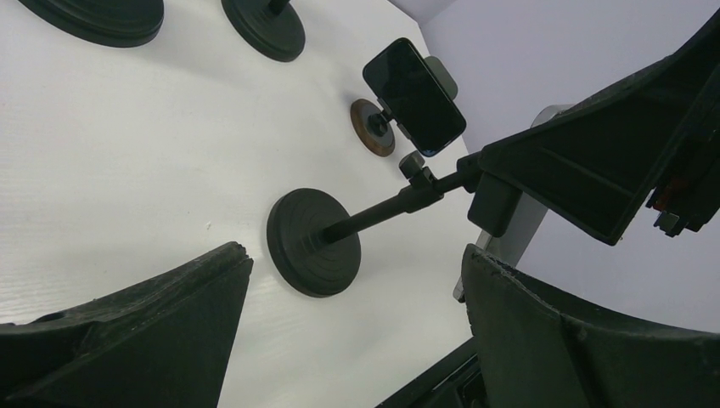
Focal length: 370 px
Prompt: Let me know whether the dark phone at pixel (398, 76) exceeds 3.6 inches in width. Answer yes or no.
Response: No.

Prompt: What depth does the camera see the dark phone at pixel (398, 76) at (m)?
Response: Roughly 0.473 meters.

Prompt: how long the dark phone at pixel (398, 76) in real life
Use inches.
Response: Roughly 5.9 inches.

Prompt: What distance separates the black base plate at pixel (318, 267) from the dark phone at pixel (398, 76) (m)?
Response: Roughly 0.270 meters.

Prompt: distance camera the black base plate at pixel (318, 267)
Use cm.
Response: Roughly 35.4 centimeters.

